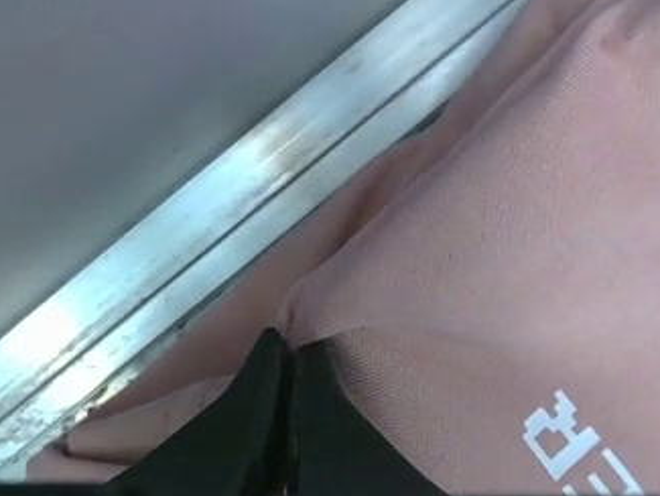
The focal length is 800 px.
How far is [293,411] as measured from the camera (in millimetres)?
102

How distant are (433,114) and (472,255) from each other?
5.2 cm

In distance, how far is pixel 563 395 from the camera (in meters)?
0.154

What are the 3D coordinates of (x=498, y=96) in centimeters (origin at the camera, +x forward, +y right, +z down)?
(15.8, 3.3, -3.0)

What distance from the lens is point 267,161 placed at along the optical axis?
0.624ft

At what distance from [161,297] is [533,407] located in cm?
9.2

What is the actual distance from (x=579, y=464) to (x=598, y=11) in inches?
3.42

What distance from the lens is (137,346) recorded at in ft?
0.638

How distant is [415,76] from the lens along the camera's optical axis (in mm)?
186

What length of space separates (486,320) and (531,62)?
0.052 meters

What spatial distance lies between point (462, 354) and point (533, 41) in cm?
6.3

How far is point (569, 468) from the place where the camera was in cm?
15.3

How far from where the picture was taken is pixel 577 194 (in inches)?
5.74

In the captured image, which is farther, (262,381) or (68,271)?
(68,271)

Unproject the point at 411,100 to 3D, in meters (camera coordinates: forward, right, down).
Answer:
(0.186, 0.019, -0.034)

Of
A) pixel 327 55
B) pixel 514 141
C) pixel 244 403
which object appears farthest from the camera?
pixel 327 55

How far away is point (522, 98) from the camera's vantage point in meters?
0.147

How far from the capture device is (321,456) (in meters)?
0.086

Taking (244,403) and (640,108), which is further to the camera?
(640,108)

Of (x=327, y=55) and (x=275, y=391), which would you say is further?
(x=327, y=55)

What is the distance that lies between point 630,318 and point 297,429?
8.5 centimetres

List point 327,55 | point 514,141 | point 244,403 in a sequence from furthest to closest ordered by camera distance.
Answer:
point 327,55
point 514,141
point 244,403

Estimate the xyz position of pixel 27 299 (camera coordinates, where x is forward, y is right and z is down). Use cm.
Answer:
(19.2, -7.4, 1.3)
